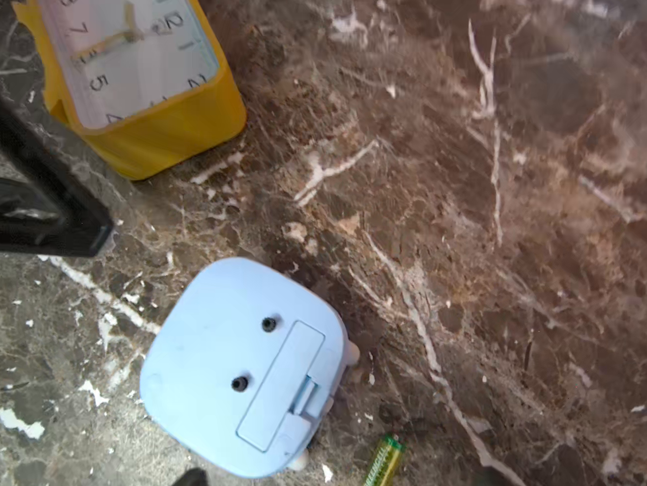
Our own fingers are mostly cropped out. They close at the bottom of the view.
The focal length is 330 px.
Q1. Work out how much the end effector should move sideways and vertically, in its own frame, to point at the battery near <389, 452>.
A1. Right by 0.027 m / down by 0.063 m

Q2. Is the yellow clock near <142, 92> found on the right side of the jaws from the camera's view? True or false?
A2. False

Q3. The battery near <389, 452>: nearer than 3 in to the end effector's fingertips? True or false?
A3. False

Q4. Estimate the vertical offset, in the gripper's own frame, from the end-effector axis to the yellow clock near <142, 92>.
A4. Up by 0.100 m

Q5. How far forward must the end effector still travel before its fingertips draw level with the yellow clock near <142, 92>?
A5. 0.175 m

